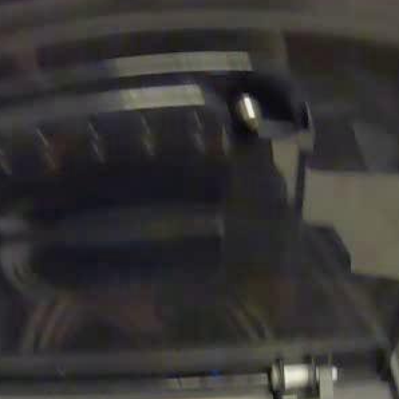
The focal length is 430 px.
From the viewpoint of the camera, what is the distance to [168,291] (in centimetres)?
24.2

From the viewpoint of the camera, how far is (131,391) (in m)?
0.265

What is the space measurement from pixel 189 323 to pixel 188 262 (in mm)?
52

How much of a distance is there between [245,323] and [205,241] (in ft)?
0.240

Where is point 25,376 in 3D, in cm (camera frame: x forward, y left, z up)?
(26.8, 12.4, -14.5)

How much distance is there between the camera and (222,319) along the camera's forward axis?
25.6 centimetres

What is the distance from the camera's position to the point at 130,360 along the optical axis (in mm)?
266

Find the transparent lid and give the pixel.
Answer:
[111, 215]

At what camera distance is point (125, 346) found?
0.854 ft

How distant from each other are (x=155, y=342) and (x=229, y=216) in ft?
0.362

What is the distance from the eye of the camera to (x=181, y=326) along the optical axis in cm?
25.6

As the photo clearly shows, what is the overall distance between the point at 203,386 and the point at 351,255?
0.142 meters

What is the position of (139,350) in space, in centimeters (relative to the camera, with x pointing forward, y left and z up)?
(26.3, 3.7, -11.2)

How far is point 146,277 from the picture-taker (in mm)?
236

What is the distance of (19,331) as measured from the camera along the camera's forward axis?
0.822ft
